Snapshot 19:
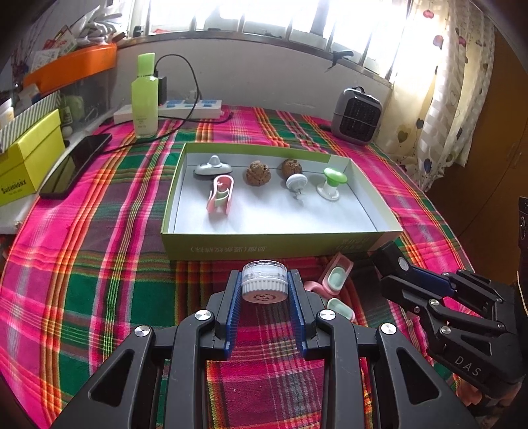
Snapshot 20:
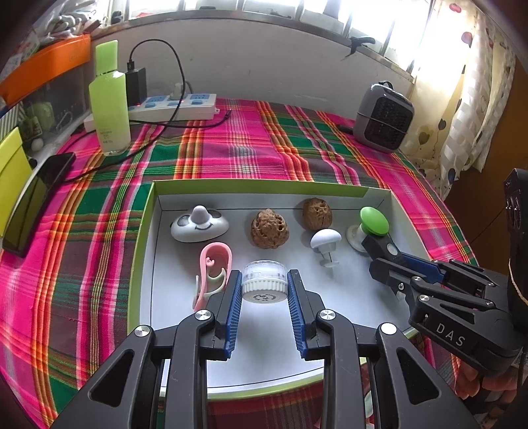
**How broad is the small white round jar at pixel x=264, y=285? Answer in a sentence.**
The width across the small white round jar at pixel x=264, y=285 works out to 2.5 cm.

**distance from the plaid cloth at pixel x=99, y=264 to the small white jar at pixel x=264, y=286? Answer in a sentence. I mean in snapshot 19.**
Measured in 3D, the distance from the plaid cloth at pixel x=99, y=264 to the small white jar at pixel x=264, y=286 is 15.3 cm.

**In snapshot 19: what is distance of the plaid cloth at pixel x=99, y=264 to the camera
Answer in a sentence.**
The plaid cloth at pixel x=99, y=264 is at a depth of 13.7 cm.

